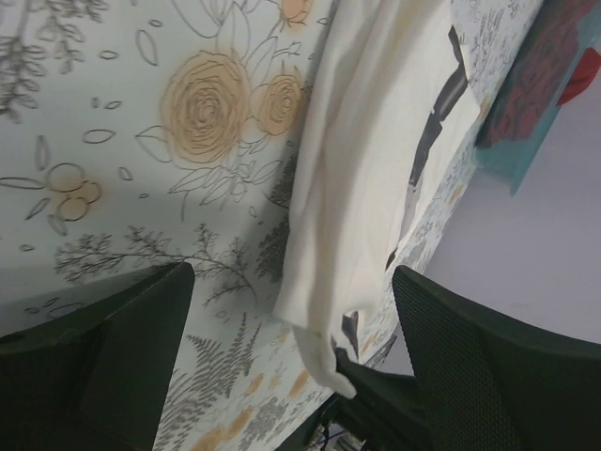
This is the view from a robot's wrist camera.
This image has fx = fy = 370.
Question: From the tips of the fingers, how far is it to the white cloth at column 389, row 60 (m)?
Answer: 0.11

